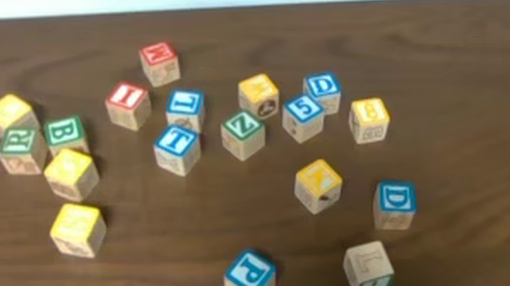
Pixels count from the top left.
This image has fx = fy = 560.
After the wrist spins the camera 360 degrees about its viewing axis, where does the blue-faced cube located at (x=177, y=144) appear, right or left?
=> left
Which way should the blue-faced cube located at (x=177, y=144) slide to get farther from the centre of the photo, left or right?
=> left
